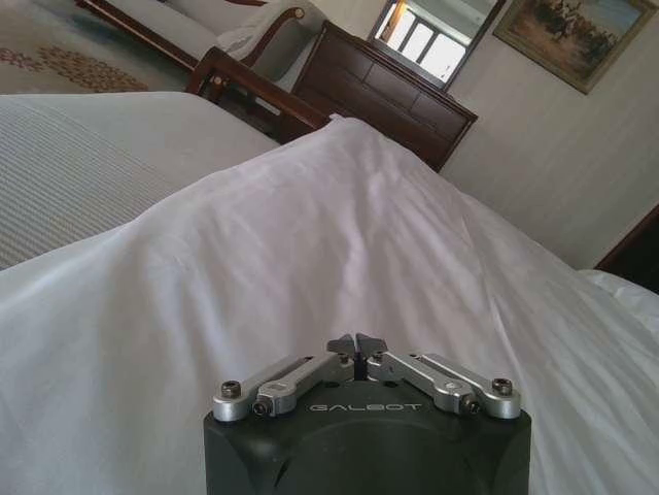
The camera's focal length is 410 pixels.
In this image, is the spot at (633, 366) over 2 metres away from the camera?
No.

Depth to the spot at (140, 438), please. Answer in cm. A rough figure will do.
About 17 centimetres.

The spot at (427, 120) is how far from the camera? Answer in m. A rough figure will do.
About 2.70 metres.

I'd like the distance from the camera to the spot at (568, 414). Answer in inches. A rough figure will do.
About 17 inches.

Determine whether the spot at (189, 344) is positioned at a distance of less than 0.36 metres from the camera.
Yes.

